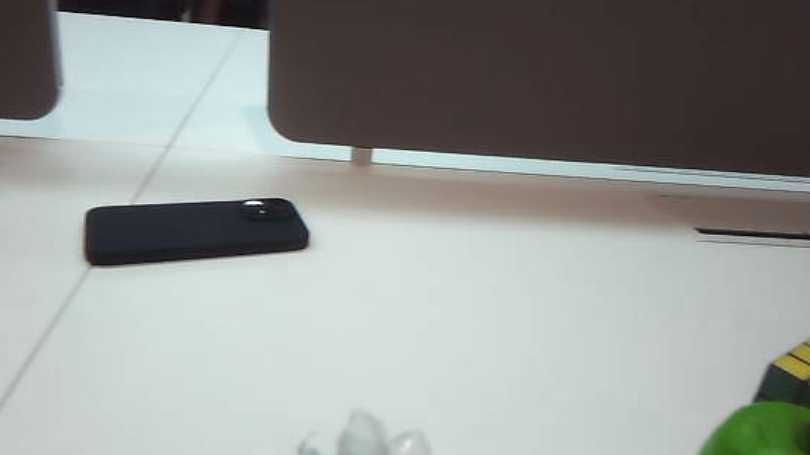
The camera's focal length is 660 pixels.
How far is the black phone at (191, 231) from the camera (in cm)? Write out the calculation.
Actual size ≈ 16.1 cm
Edges: (85, 236), (306, 226)
Size in the image = sqrt((306 - 85)^2 + (236 - 226)^2) = 221 px
Distance = focal length * actual size / size in the image = 660 * 16.1 / 221 = 48.1 cm
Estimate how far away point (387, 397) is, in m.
0.37
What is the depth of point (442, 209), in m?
0.62
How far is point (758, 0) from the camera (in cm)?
66.0
